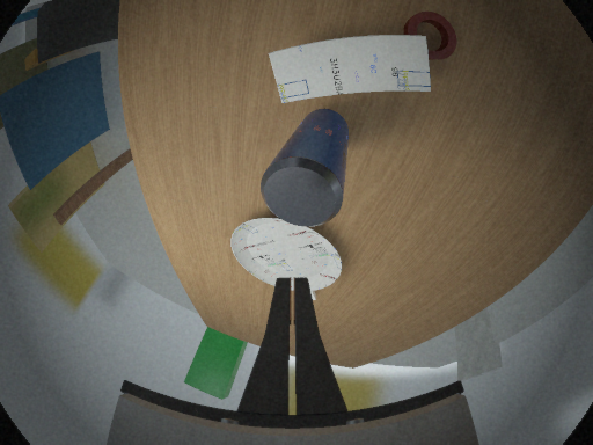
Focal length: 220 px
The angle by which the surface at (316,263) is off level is 0°.
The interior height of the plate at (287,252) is 0.017 m.
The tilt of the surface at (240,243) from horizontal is 33°.
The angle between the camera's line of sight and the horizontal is 45°.
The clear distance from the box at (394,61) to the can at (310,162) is 0.022 m.
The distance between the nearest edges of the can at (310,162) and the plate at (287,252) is 0.107 m.
